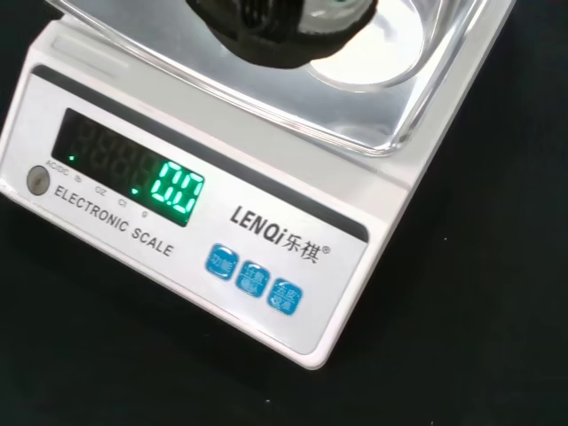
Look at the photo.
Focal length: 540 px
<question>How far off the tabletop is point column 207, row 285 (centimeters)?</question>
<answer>2.6 cm.</answer>
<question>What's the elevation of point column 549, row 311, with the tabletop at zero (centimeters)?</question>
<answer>0.0 cm.</answer>
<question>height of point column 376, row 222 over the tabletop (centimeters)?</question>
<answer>5.3 cm.</answer>
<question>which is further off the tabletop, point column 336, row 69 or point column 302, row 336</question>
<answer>Point column 336, row 69.</answer>
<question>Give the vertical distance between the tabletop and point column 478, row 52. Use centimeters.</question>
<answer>5.3 cm.</answer>
